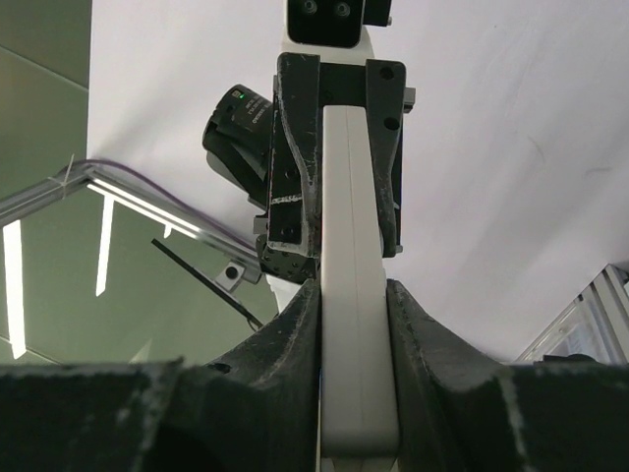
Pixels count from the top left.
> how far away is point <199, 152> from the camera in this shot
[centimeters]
78.7 centimeters
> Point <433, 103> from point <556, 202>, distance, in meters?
0.246 meters
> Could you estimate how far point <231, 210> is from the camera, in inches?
32.7 inches
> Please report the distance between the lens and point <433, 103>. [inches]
24.0 inches
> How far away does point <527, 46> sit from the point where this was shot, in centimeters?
53.3 centimeters
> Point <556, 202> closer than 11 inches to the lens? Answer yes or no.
no
